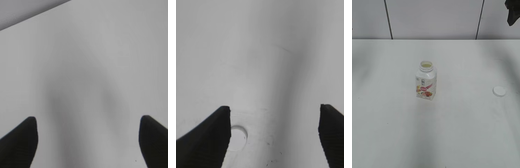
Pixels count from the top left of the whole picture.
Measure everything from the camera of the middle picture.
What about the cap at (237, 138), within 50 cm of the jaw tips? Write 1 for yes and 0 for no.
1
